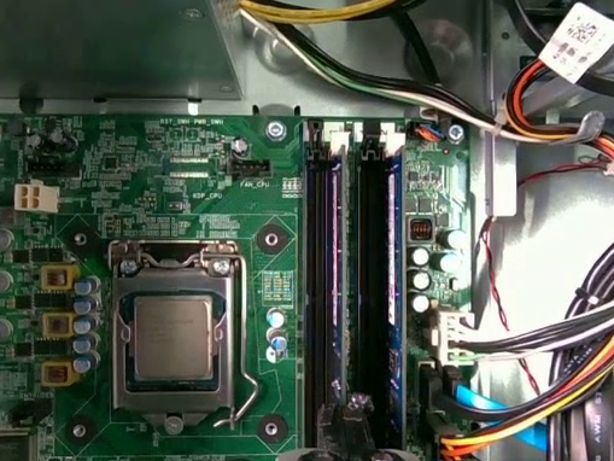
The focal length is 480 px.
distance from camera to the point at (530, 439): 15.3 centimeters
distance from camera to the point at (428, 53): 20.3 centimeters
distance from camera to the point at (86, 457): 18.6 centimeters
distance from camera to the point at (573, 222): 21.0 centimeters
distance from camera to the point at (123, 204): 18.9 centimeters
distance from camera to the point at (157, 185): 19.0 centimeters
